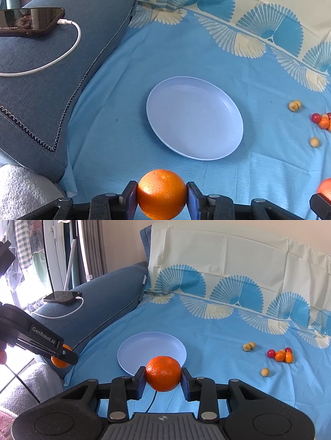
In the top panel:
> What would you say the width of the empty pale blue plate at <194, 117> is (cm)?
19.4
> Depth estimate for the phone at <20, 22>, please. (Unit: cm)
22.8
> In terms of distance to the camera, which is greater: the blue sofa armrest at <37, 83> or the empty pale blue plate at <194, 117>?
empty pale blue plate
